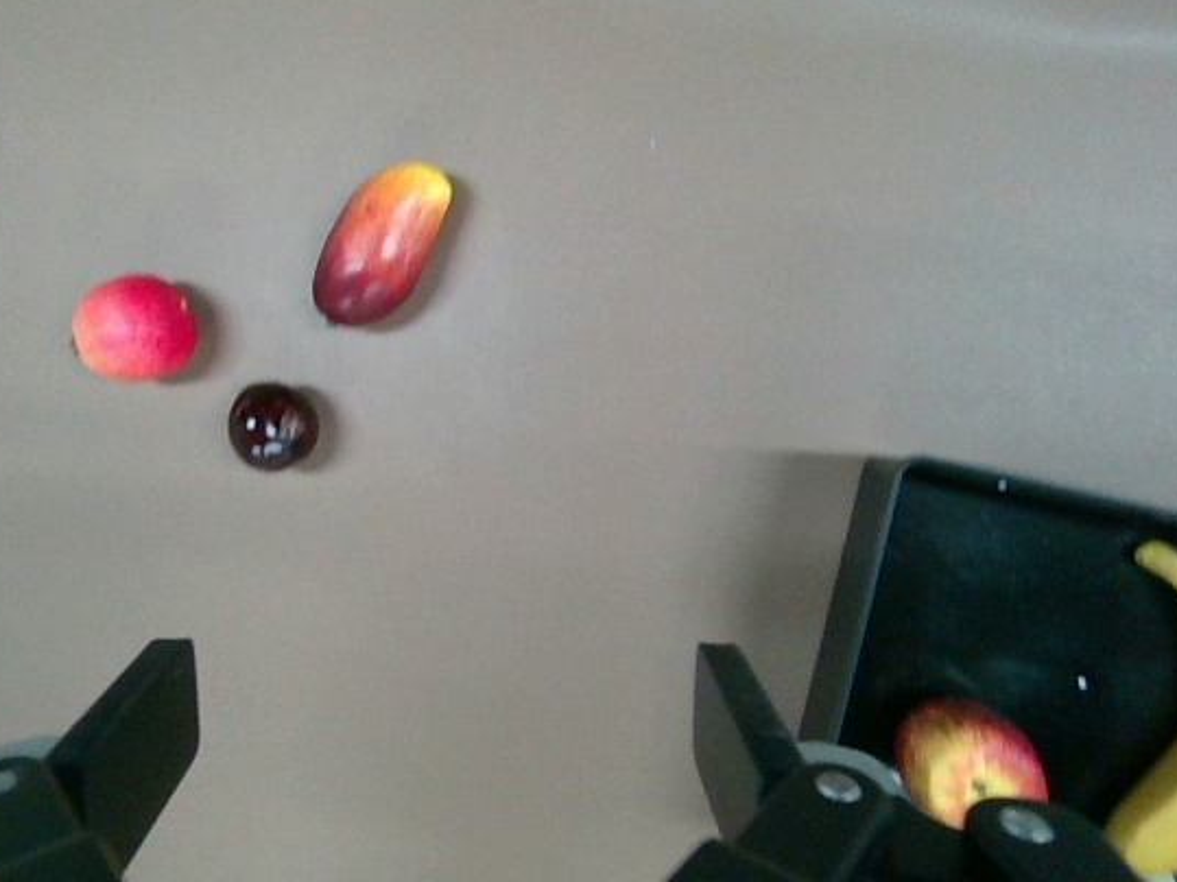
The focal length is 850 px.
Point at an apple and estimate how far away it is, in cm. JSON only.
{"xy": [134, 324], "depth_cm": 56.3}
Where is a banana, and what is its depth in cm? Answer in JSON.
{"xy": [1149, 826], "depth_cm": 46.5}
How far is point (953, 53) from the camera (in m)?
0.526
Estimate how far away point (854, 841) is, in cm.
9.4
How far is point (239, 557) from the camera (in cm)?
61.6
